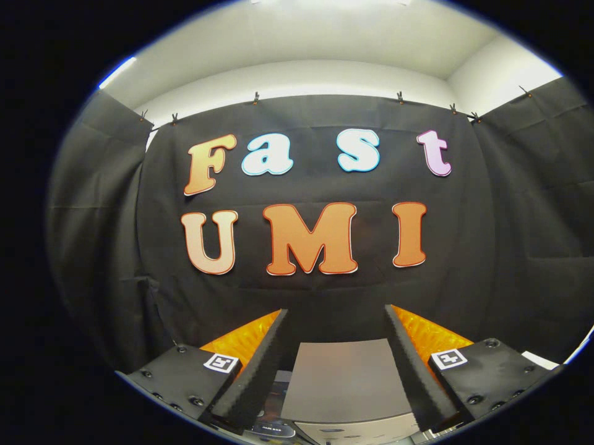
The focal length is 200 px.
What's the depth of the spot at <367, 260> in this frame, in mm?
Approximately 728 millimetres

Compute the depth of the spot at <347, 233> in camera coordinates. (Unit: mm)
Approximately 744 millimetres

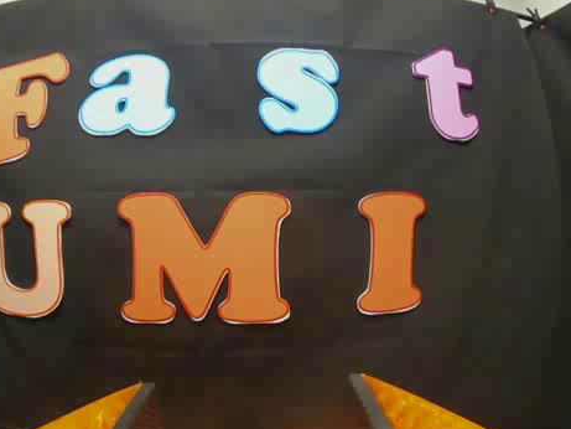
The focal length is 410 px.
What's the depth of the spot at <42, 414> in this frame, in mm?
Approximately 762 millimetres

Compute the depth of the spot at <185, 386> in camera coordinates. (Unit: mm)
Approximately 806 millimetres

